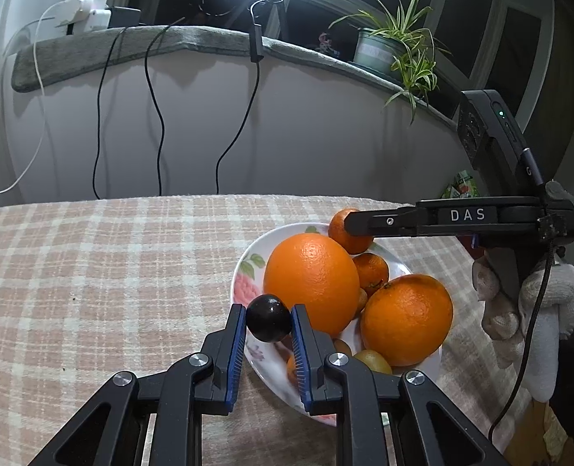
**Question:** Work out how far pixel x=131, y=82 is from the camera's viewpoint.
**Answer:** 0.285m.

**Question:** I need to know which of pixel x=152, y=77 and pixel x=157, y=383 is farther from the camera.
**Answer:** Pixel x=152, y=77.

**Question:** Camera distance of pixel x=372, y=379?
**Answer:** 0.066m.

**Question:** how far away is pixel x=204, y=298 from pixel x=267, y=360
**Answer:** 0.076m.

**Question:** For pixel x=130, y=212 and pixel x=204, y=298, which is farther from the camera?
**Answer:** Pixel x=130, y=212.

